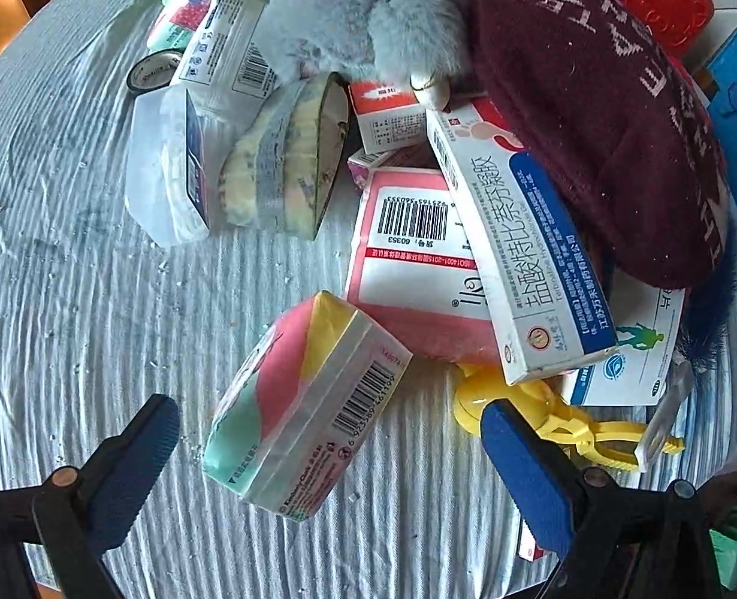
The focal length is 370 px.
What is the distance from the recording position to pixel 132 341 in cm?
17.9

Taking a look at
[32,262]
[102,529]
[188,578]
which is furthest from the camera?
[32,262]

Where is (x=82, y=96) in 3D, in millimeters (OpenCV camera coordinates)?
(-240, -178, 210)

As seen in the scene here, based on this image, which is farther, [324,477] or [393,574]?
[393,574]

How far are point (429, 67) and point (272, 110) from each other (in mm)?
83

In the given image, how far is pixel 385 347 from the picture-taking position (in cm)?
12.4

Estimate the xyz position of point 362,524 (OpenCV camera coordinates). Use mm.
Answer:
(0, 125, 178)

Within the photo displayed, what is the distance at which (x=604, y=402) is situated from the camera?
6.43 inches

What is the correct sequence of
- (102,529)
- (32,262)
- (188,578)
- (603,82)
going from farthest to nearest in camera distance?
(32,262)
(188,578)
(603,82)
(102,529)

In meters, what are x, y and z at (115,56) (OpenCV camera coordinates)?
(-0.228, -0.230, 0.227)

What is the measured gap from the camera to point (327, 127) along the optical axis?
0.159m

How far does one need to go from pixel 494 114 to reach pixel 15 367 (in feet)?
1.051

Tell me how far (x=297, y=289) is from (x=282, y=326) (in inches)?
3.32

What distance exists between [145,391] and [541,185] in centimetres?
22.2

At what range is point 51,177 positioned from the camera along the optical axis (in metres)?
0.190

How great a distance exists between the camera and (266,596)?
155 millimetres

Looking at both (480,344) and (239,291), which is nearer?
(480,344)

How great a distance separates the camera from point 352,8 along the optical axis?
12.3 cm

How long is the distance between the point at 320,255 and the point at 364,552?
0.576 ft

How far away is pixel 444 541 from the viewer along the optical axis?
18.3cm

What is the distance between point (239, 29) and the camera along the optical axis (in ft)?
0.589

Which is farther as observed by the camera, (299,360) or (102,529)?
(299,360)

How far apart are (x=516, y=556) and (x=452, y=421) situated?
4.40 inches
